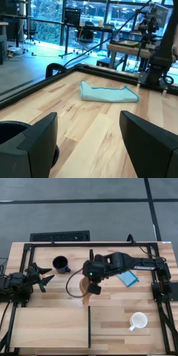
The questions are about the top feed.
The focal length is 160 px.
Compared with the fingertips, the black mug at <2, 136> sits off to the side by 12 centimetres to the left.
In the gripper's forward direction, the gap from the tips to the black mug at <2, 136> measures 11 centimetres.
